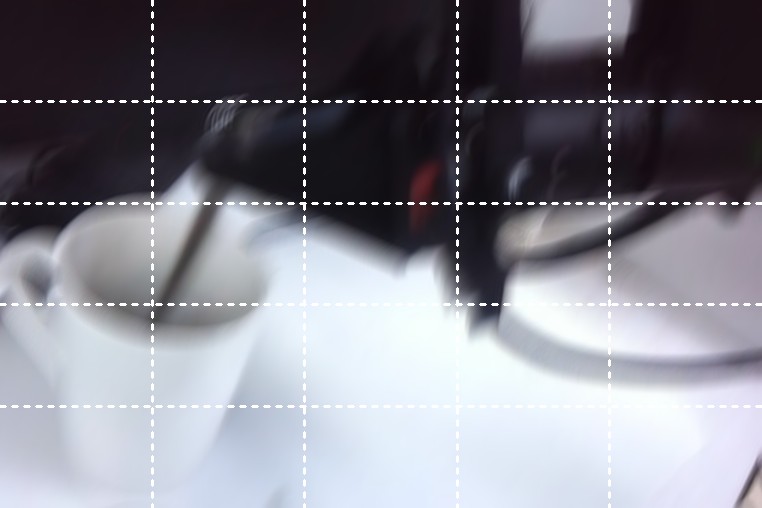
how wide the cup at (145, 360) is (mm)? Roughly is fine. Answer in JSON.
{"value_mm": 95}
